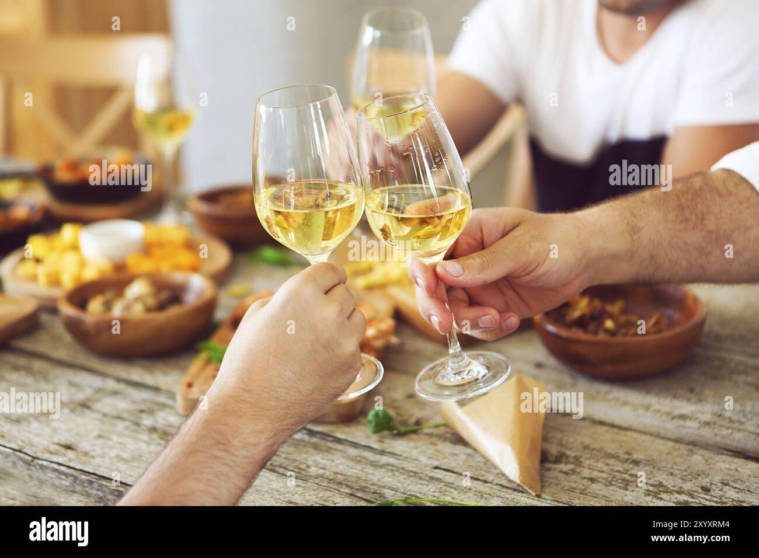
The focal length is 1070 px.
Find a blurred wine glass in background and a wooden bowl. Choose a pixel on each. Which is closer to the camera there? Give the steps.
Blurred wine glass in background: at (392, 56), depth ≈ 99.2 cm
Wooden bowl: at (634, 345), depth ≈ 77.0 cm
Depths: 77.0 < 99.2
Closer: wooden bowl
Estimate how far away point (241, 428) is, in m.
0.647
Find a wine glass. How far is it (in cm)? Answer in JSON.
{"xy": [307, 181], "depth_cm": 66.8}
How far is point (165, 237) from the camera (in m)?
1.087
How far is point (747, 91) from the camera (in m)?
1.099
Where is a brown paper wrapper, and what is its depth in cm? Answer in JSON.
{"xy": [504, 429], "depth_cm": 71.7}
